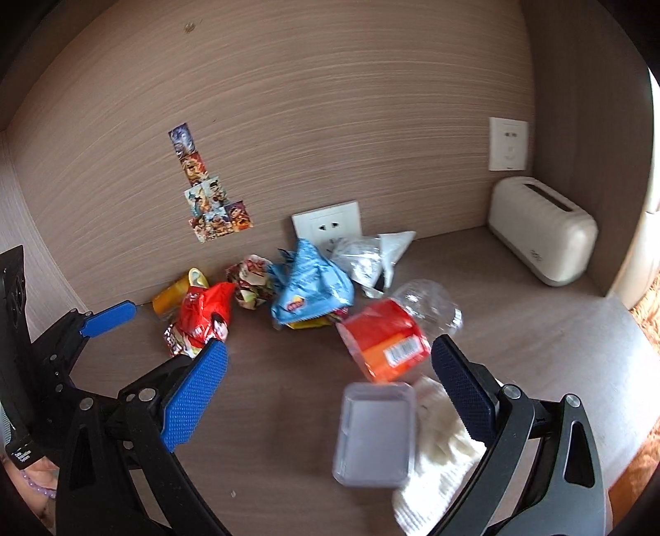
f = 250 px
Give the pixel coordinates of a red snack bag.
(204, 320)

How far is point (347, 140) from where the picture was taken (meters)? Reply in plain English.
It's roughly 0.267 meters from the lens.

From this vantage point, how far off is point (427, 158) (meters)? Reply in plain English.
Roughly 0.288 meters from the viewpoint.

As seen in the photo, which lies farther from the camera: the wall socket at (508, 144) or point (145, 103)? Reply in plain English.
It would be the wall socket at (508, 144).

